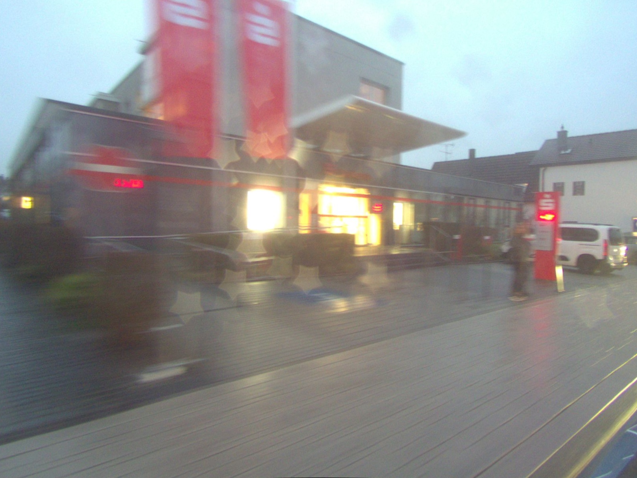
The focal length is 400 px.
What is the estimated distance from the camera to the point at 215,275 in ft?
29.4

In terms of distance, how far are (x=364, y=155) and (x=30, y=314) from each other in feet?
51.2

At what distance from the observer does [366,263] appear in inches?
470

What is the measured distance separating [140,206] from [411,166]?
12.1 meters

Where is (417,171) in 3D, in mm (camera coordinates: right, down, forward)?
(4741, -3110, 18749)

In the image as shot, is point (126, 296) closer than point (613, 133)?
Yes

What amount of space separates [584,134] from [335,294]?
3214cm

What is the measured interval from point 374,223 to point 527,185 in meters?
19.5

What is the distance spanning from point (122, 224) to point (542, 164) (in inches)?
1160

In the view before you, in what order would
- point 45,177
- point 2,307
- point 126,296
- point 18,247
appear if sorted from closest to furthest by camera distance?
point 126,296 → point 45,177 → point 2,307 → point 18,247

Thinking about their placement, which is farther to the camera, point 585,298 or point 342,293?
point 585,298

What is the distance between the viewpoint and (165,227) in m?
11.2

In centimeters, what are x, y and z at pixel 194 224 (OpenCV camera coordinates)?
(-370, -42, 1178)

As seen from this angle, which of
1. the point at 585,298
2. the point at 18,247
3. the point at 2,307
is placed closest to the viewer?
the point at 2,307

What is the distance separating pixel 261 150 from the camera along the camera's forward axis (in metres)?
9.97

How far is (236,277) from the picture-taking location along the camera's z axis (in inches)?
369

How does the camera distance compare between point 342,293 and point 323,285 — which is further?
point 323,285

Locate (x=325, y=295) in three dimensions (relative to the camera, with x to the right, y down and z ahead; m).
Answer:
(0.13, 1.05, 7.71)

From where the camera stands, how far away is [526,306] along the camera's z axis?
7689 mm

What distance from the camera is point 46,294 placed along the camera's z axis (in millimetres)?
6275

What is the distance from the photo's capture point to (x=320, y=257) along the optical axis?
1109 centimetres

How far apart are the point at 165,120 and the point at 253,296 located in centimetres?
430

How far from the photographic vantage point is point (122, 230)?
34.6 ft
